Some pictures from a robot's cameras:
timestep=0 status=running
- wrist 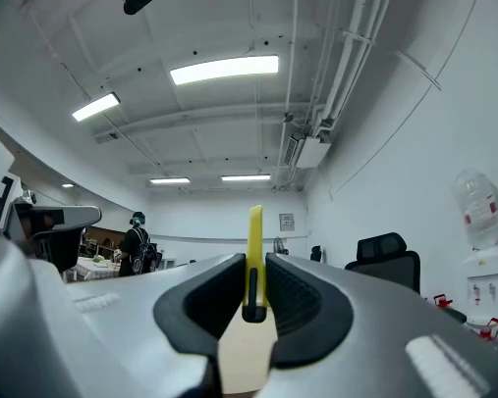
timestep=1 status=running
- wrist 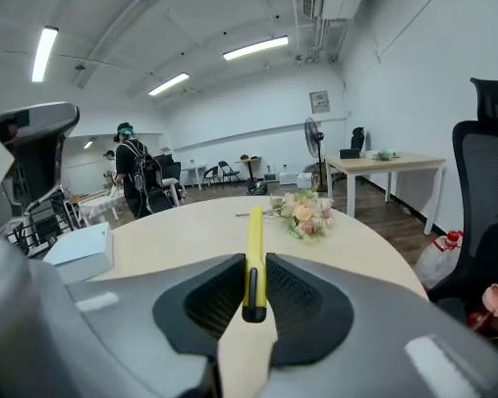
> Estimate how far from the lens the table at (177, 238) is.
1.5ft
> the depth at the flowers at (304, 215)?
1.1ft
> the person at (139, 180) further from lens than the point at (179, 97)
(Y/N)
N
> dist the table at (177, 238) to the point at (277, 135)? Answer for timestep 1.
13.3ft
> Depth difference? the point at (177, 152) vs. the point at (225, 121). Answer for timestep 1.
3.1ft
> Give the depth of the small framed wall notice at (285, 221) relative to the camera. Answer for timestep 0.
16.1ft
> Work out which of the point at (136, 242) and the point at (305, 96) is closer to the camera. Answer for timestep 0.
the point at (136, 242)
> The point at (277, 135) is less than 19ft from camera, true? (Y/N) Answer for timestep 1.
Y
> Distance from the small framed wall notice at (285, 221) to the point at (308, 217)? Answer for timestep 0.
2.6ft
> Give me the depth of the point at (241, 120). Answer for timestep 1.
12.9ft
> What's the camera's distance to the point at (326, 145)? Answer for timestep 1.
11.6ft
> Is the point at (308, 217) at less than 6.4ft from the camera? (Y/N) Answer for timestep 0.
N
